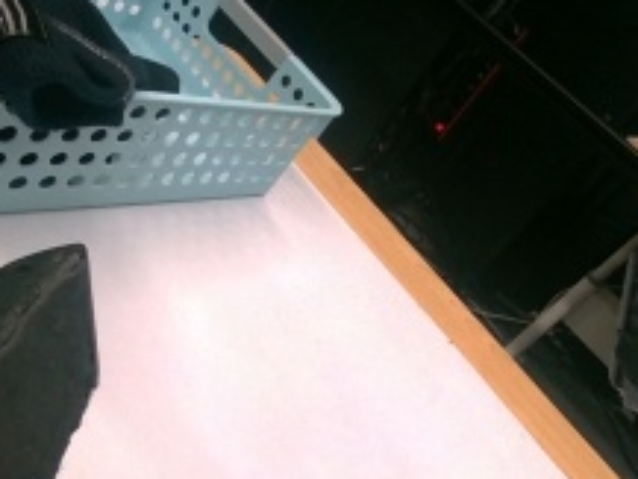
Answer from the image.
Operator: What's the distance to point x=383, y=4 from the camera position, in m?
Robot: I'd estimate 1.456 m.
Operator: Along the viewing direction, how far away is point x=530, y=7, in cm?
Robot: The camera is 189.5 cm from point x=530, y=7.
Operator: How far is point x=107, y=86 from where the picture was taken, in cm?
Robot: About 22.8 cm.
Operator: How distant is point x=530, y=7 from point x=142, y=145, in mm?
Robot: About 1837 mm apart.
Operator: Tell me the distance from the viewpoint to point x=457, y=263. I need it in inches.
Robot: 72.7 in from the camera.
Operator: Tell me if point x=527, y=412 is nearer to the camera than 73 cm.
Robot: Yes.
